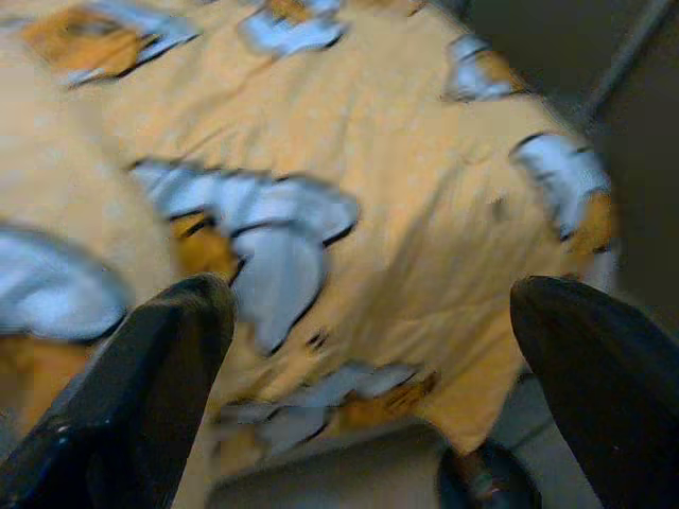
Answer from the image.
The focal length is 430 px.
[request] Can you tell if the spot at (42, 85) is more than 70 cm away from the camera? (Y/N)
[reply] N.
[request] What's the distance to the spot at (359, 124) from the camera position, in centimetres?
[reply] 43.0
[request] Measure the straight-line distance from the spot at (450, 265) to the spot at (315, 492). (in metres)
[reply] 0.577
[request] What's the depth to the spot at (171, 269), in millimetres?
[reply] 289
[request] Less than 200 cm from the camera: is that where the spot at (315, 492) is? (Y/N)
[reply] Y.
